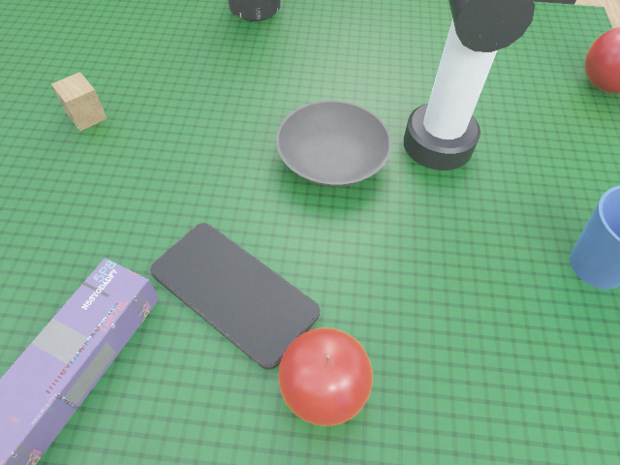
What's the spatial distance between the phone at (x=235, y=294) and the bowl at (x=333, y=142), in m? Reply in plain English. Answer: My estimate is 0.217 m.
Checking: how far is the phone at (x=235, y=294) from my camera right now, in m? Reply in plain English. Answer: Approximately 0.444 m.
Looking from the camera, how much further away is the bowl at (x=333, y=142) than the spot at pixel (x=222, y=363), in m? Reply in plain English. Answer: Around 0.142 m, I think.
